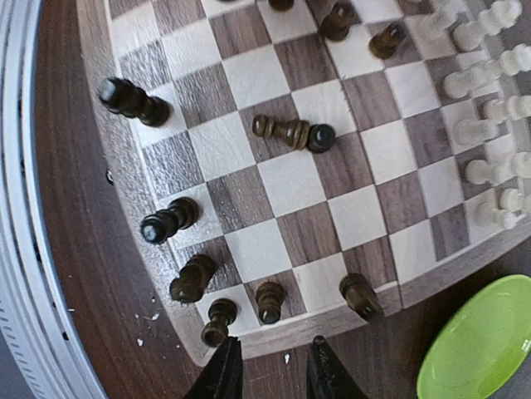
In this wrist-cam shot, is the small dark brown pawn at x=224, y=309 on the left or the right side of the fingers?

left

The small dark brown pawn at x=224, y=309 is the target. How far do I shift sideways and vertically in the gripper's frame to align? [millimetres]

27 left, 30 down

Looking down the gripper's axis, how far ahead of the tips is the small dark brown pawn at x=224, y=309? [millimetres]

48

